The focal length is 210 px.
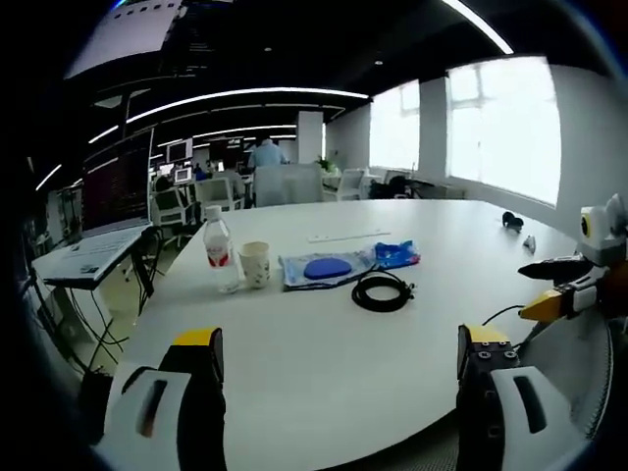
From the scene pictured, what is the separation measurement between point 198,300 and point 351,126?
5747mm

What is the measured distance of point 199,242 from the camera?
64.3cm

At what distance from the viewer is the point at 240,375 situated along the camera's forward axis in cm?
21.6

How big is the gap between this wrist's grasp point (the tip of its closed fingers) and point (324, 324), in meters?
0.216

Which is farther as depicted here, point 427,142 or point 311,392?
point 427,142

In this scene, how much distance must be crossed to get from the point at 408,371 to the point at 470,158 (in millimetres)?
2985

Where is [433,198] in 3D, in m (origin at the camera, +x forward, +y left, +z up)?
(2.520, -1.333, 0.585)

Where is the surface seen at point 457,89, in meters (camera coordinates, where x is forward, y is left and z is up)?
(2.014, -1.818, 2.234)

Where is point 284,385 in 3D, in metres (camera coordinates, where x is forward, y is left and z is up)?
(0.212, 0.062, -0.179)

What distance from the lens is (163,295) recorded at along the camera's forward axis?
0.348m

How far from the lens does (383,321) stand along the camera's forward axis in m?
0.327

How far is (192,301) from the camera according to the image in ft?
1.138

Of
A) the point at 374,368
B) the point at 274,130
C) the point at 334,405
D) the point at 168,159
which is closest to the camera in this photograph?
the point at 334,405

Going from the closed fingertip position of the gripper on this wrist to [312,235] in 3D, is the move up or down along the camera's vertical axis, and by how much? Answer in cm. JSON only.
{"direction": "up", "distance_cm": 7.6}

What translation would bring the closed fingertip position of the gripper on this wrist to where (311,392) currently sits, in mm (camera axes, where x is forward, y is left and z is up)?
(80, 24, -132)

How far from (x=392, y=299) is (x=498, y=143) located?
8.911ft

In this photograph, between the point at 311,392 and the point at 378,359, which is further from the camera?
the point at 378,359

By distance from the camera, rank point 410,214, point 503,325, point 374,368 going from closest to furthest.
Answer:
point 374,368
point 503,325
point 410,214

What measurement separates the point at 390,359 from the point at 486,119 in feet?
9.894

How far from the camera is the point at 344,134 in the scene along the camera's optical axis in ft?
17.732

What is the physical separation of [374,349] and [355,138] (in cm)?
552.4

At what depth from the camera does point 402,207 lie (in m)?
1.146

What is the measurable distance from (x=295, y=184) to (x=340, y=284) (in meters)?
1.019

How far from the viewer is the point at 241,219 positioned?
91.9cm

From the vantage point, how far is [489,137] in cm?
184.9

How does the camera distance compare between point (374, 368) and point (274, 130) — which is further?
point (274, 130)

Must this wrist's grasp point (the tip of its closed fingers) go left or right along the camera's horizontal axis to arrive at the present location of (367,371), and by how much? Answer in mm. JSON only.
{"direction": "right", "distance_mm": 47}
